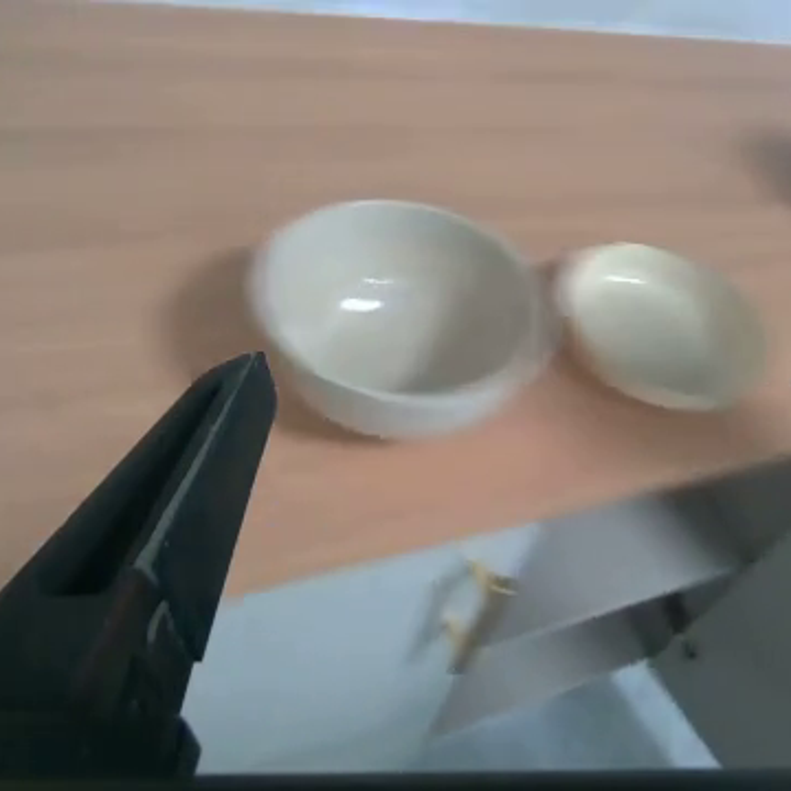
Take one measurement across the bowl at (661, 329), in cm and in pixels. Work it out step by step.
Physical size ≈ 14.2 cm
Edges: (556, 287), (762, 369)
Apparent size = sqrt((762 - 556)^2 + (369 - 287)^2) = 222 px
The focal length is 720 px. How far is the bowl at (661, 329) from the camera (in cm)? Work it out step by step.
Distance = focal length * physical size / apparent size = 720 * 14.2 / 222 = 46.1 cm
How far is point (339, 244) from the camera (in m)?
0.36
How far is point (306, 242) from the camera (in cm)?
34.9
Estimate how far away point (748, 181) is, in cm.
68.7
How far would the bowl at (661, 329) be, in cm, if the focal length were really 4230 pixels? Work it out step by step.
Distance = focal length * physical size / apparent size = 4230 * 14.2 / 222 = 270.6 cm
